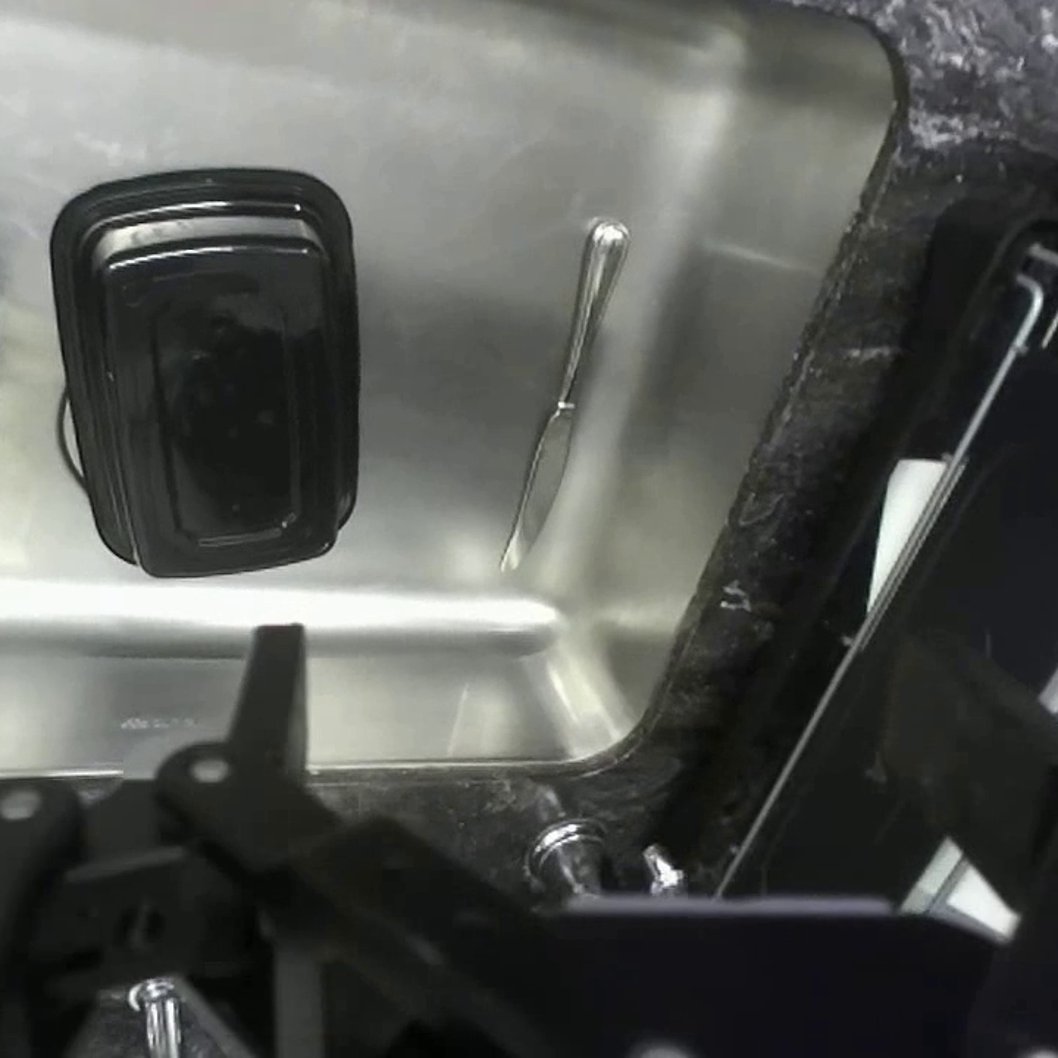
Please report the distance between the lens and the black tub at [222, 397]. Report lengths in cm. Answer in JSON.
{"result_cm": 52.7}
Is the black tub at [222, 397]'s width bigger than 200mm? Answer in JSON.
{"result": false}
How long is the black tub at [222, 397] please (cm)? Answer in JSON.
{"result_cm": 21.4}
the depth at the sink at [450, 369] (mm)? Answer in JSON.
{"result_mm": 605}
